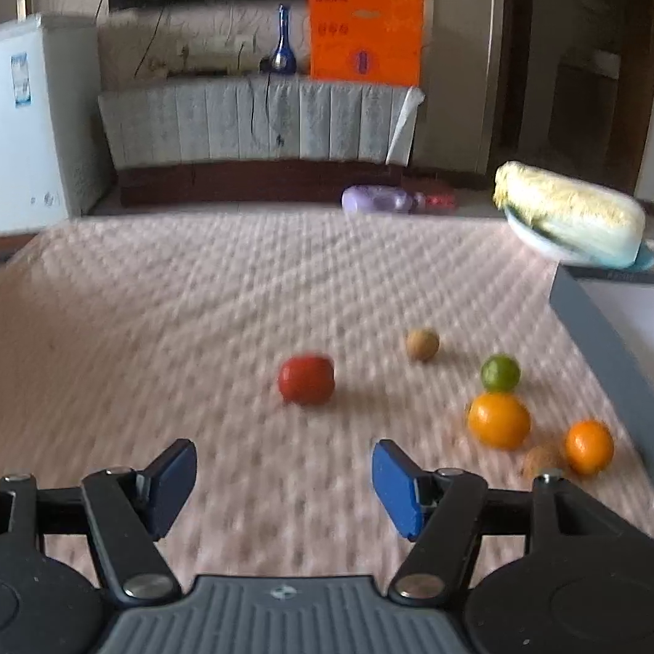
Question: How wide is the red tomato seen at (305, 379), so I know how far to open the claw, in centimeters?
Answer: Just about 3 cm.

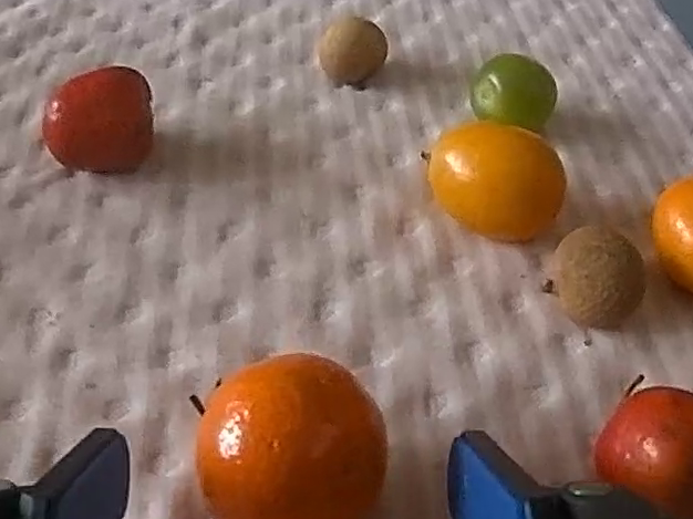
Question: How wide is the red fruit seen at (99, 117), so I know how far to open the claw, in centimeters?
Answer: Just about 3 cm.

